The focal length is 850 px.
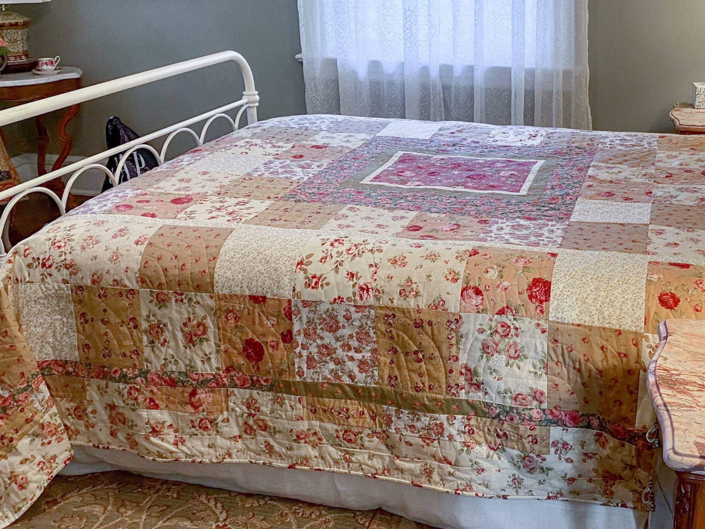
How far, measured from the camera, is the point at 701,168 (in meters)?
2.30

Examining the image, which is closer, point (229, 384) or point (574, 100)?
point (229, 384)

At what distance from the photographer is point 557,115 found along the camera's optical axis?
12.3 ft

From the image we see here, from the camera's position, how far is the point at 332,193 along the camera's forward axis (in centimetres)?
223

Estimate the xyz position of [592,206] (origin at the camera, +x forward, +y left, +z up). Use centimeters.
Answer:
(204, -58, 14)

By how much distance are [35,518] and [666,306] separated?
1.51 m

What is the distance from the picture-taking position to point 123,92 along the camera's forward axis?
4.69 m

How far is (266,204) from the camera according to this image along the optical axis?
2147mm

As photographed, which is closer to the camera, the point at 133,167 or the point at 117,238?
the point at 117,238

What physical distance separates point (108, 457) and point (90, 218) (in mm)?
589

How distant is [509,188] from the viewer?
2225 mm

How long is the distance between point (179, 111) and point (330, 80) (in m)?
0.95

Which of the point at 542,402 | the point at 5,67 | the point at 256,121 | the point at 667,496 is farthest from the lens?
the point at 5,67

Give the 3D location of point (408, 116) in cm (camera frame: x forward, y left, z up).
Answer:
(400, -27, 70)

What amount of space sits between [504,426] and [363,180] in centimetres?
89

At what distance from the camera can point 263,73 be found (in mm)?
4383

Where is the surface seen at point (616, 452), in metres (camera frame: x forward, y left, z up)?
(1.64, -0.51, -0.36)

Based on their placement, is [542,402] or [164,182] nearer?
[542,402]

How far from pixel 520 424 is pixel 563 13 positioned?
2.46 m

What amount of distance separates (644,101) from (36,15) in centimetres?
323

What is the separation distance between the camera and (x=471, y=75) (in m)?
3.92

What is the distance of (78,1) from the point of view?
4540 millimetres

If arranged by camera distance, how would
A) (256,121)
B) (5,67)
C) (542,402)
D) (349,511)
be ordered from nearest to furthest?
(542,402), (349,511), (256,121), (5,67)
